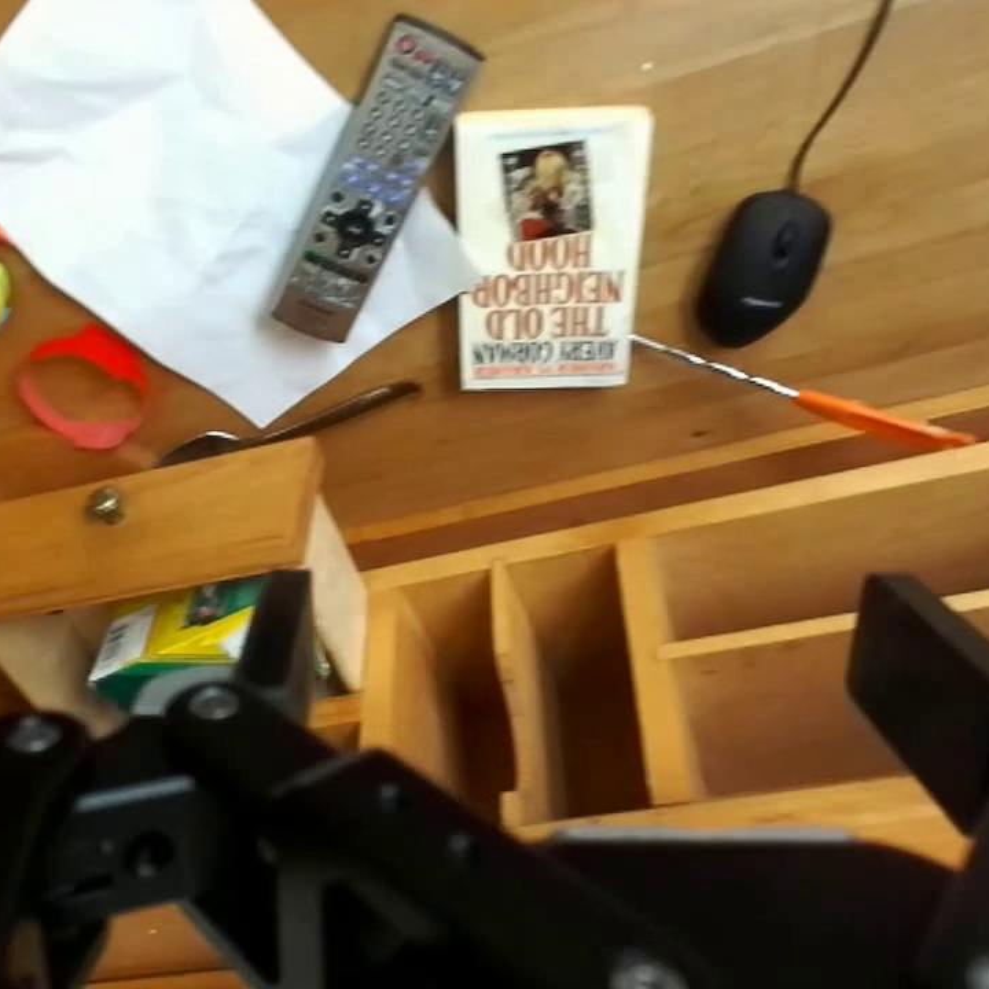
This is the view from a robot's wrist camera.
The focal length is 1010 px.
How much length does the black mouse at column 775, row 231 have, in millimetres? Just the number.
96
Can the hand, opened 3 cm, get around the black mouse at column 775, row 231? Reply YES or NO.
NO.
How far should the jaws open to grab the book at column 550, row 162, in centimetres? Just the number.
10.0
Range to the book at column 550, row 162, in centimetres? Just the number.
55.5
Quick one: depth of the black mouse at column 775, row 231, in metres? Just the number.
0.577
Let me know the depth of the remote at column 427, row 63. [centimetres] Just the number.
52.4
